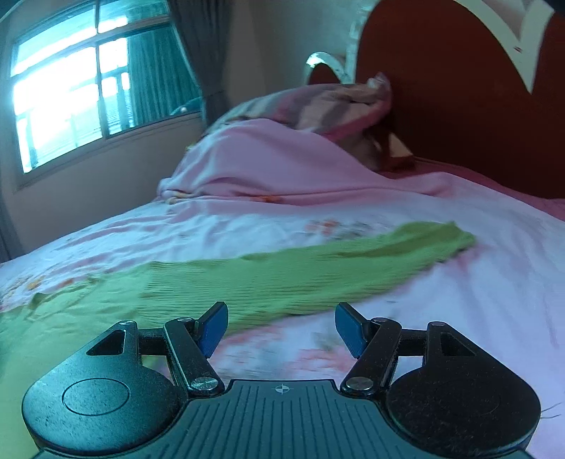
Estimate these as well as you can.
Query: What depth would a depth sensor at the camera report for the surface at 332,234 (centimetres)? Answer in JSON.
Result: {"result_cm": 38.2}
Query: Find the depth of the surface at 357,286. I need it in centimetres. Answer in JSON.
Result: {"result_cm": 25.3}
Query: Pick the nearer of the surface at 389,71 and the surface at 103,292. Answer in JSON.
Result: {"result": "surface at 103,292"}
